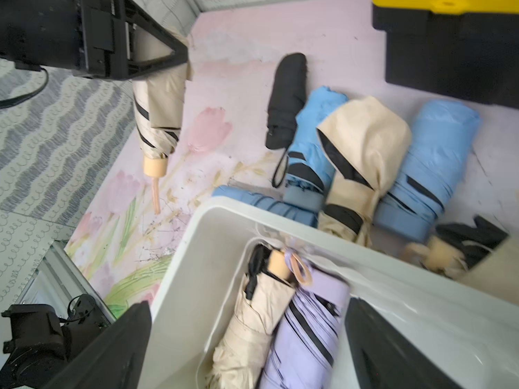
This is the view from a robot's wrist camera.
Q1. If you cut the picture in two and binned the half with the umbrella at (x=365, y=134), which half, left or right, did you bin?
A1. Right.

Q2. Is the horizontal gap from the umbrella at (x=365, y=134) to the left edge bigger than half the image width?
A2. Yes.

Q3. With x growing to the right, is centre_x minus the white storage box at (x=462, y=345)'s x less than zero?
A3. Yes.

